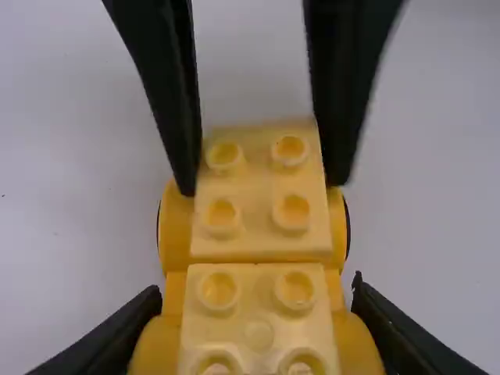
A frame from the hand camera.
planar end effector move to the studded brick at (262, 188): right by 1 mm, then up by 40 mm
